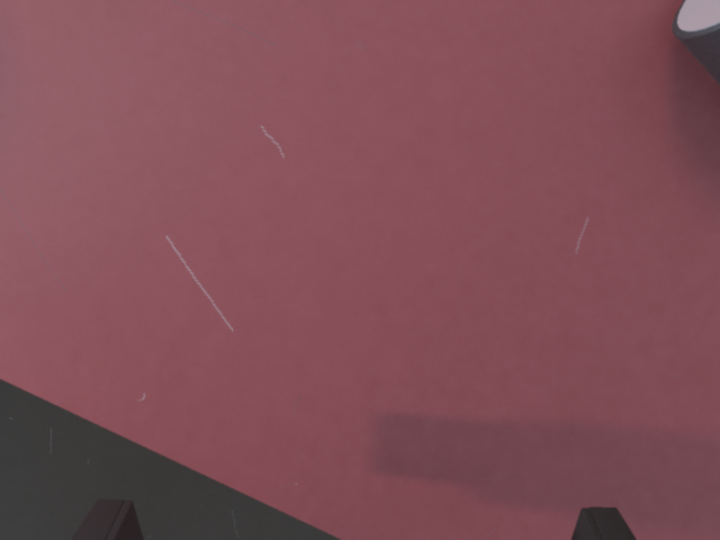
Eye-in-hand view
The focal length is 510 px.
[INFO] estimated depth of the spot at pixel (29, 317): 137 millimetres
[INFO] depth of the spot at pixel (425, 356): 141 millimetres
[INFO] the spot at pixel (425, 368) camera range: 143 millimetres
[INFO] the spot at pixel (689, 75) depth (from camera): 107 millimetres
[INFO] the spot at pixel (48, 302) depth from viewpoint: 135 millimetres
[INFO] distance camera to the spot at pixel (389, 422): 152 millimetres
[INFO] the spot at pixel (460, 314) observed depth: 135 millimetres
